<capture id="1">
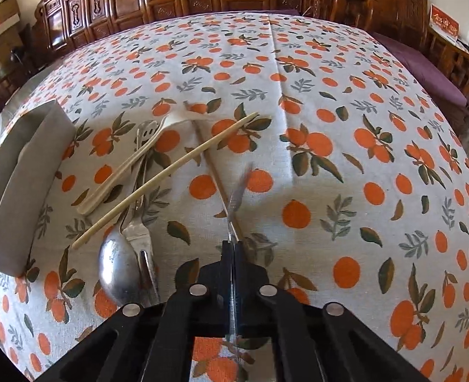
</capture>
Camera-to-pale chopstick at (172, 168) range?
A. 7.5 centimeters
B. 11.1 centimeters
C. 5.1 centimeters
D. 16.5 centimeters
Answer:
D. 16.5 centimeters
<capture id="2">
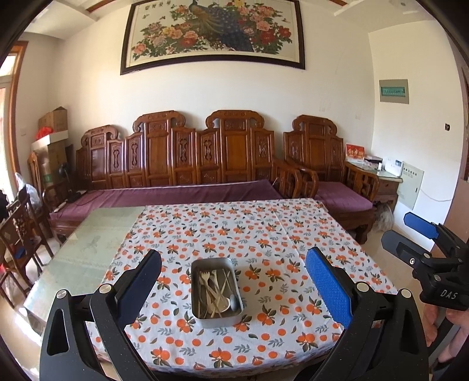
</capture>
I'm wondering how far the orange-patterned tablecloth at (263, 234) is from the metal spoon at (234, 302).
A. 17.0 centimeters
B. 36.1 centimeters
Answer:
B. 36.1 centimeters
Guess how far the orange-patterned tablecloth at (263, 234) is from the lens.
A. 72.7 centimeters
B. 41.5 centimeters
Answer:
A. 72.7 centimeters
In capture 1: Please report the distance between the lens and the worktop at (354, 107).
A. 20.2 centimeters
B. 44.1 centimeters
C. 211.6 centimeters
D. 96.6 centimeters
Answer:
A. 20.2 centimeters
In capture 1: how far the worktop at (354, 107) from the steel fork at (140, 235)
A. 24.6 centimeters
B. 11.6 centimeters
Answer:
A. 24.6 centimeters
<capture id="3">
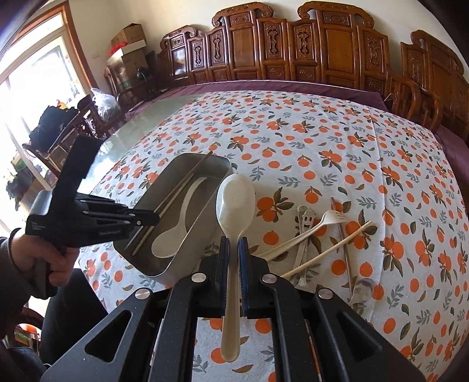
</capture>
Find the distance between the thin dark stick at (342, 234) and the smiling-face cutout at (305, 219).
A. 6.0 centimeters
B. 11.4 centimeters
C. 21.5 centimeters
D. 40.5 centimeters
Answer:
A. 6.0 centimeters
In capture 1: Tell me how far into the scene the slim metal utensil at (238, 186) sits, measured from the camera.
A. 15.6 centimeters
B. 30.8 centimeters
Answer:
A. 15.6 centimeters
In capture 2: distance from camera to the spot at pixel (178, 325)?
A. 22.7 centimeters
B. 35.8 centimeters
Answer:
B. 35.8 centimeters
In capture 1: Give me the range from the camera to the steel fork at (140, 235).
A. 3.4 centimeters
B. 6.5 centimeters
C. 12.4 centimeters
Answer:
C. 12.4 centimeters
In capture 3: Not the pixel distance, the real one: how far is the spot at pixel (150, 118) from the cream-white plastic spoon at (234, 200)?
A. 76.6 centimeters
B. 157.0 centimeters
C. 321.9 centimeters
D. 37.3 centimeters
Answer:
A. 76.6 centimeters
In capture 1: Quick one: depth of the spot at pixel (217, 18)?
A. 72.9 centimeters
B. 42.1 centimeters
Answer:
B. 42.1 centimeters
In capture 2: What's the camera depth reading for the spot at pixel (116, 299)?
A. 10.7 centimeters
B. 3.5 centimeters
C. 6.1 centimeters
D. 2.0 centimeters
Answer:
C. 6.1 centimeters
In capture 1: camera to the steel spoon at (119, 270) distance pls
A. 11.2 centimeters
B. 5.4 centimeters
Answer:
A. 11.2 centimeters
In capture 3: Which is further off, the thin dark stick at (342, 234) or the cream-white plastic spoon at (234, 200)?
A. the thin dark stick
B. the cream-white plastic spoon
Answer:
A. the thin dark stick
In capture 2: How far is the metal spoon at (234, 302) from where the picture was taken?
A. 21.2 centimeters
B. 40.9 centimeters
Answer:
B. 40.9 centimeters
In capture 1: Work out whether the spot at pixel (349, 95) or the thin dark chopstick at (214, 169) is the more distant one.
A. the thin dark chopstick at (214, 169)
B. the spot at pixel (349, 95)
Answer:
B. the spot at pixel (349, 95)
